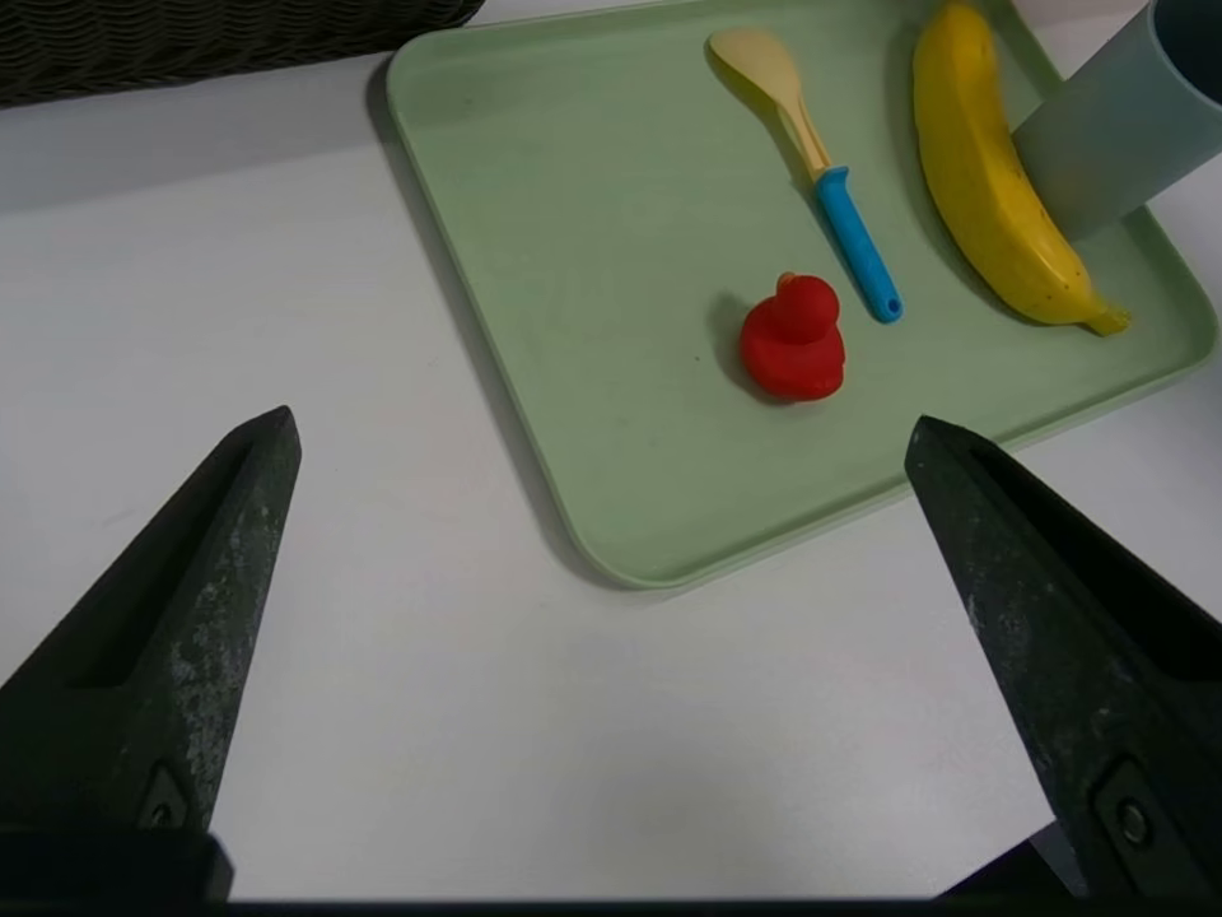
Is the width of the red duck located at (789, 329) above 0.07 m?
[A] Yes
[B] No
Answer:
[B] No
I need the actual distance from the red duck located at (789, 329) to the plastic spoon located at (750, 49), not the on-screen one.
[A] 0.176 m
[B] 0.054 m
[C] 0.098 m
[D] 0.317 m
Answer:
[A] 0.176 m
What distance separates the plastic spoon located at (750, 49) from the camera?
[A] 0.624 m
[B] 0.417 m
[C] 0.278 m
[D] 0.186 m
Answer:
[B] 0.417 m
